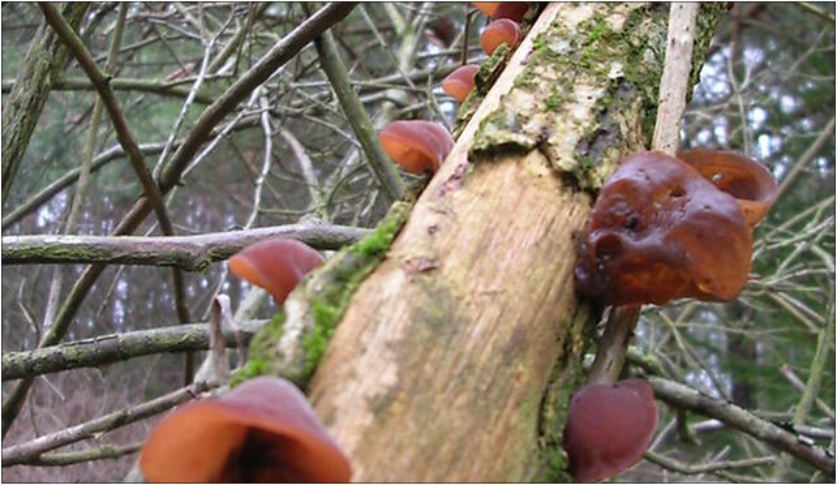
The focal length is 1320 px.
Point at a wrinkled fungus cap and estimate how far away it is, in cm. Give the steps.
Position in the image: (662, 236)
Endpoints: (583, 239), (750, 235)
Size in pixels = √((750 - 583)² + (239 - 235)²) = 167 px
True size ≈ 5.3 cm
Depth = focal length × true size / size in pixels = 1320 × 5.3 / 167 = 41.9 cm
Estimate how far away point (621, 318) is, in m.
0.435
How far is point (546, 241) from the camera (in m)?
0.411
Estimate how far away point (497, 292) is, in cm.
38.8
